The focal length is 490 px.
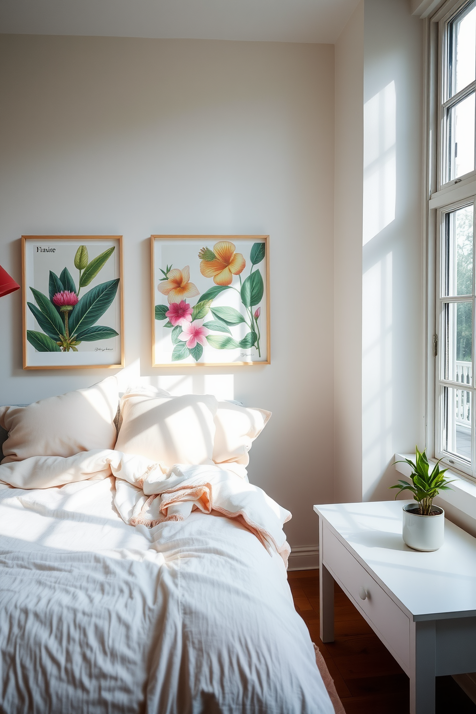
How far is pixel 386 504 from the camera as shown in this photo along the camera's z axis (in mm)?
2121

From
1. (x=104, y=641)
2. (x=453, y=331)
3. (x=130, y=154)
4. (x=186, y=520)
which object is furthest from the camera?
(x=130, y=154)

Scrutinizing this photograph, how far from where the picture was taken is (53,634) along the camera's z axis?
1083 mm

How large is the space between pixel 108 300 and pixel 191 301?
439mm

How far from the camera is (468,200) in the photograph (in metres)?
1.93

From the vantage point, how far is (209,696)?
40.1 inches

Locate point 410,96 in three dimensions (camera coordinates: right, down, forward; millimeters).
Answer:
(793, -1202, 2236)

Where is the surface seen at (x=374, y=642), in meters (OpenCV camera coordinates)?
(0.58, 1.22, 2.08)

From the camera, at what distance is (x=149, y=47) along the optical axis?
257cm

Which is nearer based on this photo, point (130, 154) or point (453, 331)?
point (453, 331)

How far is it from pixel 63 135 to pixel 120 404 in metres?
1.44

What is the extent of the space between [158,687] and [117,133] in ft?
8.16

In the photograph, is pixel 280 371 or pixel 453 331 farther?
pixel 280 371

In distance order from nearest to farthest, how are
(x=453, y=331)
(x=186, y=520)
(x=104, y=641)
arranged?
1. (x=104, y=641)
2. (x=186, y=520)
3. (x=453, y=331)

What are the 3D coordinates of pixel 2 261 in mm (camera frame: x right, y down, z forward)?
(-1237, -500, 2549)

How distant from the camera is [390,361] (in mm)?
2287

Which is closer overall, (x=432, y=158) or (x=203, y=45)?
(x=432, y=158)

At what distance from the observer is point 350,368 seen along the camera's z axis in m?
2.48

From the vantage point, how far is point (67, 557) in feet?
4.50

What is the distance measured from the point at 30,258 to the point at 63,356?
21.3 inches

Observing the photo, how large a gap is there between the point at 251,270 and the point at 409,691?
200 cm

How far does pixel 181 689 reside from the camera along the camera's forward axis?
3.39 ft

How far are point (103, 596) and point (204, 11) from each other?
2559 millimetres
